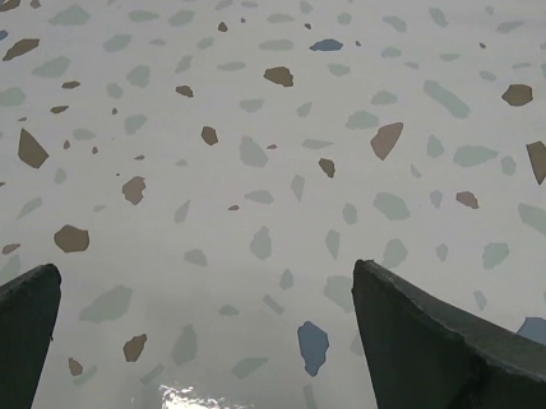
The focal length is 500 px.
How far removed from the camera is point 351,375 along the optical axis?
199mm

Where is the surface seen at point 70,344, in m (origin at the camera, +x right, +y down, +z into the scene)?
(-0.086, 0.060, 0.206)

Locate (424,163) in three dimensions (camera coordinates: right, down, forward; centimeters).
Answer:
(7.5, -2.1, 25.4)

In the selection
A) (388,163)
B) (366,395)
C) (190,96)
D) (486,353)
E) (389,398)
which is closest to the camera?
(486,353)

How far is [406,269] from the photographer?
0.731 feet

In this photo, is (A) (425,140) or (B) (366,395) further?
(A) (425,140)

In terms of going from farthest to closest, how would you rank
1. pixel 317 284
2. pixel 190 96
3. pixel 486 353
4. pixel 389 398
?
1. pixel 190 96
2. pixel 317 284
3. pixel 389 398
4. pixel 486 353

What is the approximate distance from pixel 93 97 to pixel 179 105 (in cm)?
5.3

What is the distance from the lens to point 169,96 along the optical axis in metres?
0.284

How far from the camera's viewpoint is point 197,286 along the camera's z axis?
22.0cm

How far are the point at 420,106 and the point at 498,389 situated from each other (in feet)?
0.724

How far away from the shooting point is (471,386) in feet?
0.271

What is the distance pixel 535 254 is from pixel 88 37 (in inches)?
11.19

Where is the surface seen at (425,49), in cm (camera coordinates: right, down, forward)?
(9.0, -9.3, 30.0)

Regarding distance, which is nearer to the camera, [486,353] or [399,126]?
[486,353]

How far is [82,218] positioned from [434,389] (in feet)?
0.630

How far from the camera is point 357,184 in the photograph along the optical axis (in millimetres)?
248

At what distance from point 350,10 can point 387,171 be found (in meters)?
0.129

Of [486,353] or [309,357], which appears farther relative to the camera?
[309,357]

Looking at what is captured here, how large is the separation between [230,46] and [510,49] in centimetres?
16.6

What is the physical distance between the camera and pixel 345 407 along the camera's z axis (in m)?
0.192

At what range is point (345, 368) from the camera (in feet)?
0.657

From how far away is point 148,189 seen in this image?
0.817 feet
